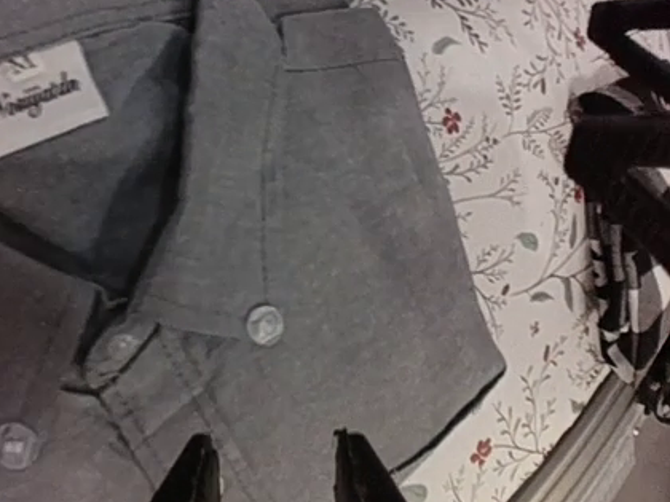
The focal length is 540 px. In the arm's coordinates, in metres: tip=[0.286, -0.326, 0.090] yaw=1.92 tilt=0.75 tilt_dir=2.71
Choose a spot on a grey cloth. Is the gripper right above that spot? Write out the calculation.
Grey cloth: at (257, 177)
Where the gripper would land: (161, 376)
Error right in the picture ≈ 0.033 m
Error up in the picture ≈ 0.057 m
Picture right, in the arm's axes = (cos(yaw), sin(yaw)) = (cos(1.92), sin(1.92)) = (-0.342, 0.940)
Picture up, in the arm's axes = (-sin(yaw), cos(yaw)) = (-0.940, -0.342)
Move = error right × picture right + error up × picture up = 0.033 × (-0.342, 0.940) + 0.057 × (-0.940, -0.342) = (-0.065, 0.012) m
Goal = tip + move = (0.286, -0.326) + (-0.065, 0.012) = (0.221, -0.314) m
Distance to move = √((-0.065)² + 0.012²) = 0.066 m
Lined up (within 0.02 m)? 0.066 ≥ 0.02, so no
